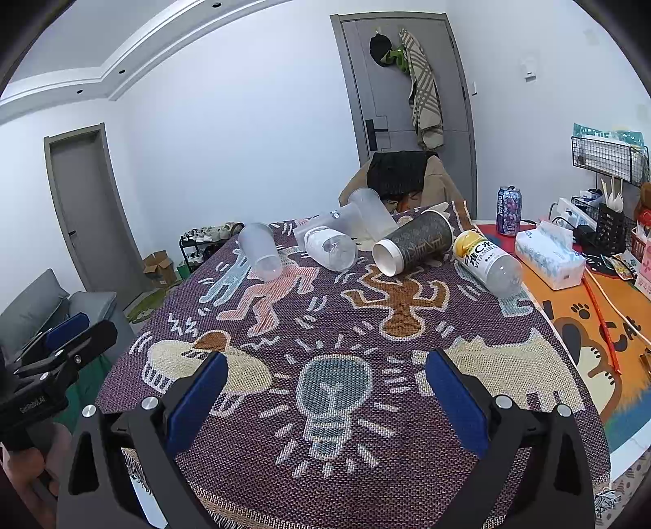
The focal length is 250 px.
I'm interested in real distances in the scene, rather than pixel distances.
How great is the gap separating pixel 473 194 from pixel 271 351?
194.8 cm

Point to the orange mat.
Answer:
(590, 326)

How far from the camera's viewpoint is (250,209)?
1.982 meters

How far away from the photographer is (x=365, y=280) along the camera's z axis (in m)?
0.417

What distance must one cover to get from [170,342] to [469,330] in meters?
0.446

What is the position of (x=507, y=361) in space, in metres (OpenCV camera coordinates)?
(0.201, 0.091, 0.211)

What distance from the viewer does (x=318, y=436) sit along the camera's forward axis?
198mm

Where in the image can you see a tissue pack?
[549, 260]

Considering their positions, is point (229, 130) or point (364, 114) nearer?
point (364, 114)

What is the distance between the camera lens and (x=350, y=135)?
1.587 metres

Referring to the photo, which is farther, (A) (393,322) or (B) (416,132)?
(B) (416,132)

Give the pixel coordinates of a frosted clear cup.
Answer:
(259, 251)

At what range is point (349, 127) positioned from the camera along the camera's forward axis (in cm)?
156.0

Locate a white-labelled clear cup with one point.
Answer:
(330,247)

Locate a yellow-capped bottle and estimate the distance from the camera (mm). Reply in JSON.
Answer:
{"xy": [488, 262], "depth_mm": 301}

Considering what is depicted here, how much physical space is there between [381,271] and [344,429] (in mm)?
285

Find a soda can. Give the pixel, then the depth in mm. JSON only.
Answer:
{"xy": [509, 211], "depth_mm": 448}

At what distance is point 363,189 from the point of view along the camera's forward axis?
1.968ft

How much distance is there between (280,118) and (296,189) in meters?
0.590

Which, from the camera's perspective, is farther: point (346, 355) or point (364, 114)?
point (364, 114)

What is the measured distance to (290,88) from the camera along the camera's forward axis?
143.9 centimetres

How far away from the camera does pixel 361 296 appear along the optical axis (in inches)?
14.95

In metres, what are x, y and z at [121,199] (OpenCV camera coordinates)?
(-2.320, -0.909, 2.020)
